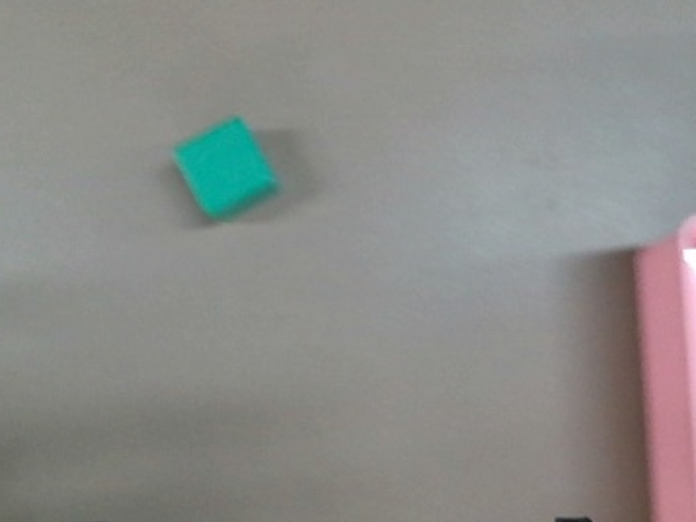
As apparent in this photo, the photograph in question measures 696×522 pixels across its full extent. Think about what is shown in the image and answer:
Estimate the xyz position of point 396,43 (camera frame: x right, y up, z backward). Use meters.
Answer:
(0.035, 0.154, -0.532)

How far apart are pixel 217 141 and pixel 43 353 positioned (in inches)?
7.61

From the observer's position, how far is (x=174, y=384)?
52.4cm

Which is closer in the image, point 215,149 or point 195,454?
point 215,149

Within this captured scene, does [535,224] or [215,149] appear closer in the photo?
[215,149]

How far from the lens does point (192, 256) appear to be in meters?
0.528

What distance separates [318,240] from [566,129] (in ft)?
0.627

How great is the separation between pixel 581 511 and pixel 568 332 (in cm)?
12.4

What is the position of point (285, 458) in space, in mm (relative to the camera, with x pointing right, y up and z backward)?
(-42, -136, -520)

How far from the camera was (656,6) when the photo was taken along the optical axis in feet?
1.734

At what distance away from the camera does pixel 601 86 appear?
0.527 m

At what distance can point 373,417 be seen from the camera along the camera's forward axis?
0.520 meters

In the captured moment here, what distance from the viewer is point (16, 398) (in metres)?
0.526

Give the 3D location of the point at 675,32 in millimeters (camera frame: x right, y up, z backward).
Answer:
(235, 164, -528)

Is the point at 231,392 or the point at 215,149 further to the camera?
the point at 231,392

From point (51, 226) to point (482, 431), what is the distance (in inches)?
12.99

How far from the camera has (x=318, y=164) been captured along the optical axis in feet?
1.735

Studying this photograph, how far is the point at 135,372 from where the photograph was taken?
52.5 centimetres

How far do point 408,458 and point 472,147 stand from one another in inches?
8.71

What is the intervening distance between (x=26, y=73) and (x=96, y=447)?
26.5cm

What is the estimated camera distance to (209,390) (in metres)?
0.523
